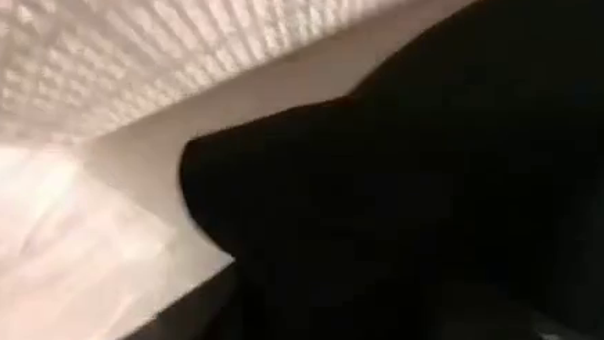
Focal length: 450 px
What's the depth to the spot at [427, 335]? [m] 0.094 meters.
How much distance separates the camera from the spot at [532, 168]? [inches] 4.4 inches.
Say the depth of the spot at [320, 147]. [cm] 11.4 centimeters.
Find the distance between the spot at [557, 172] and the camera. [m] 0.111 meters.
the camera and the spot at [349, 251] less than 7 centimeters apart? No.
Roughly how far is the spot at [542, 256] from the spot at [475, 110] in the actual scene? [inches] 1.5 inches.
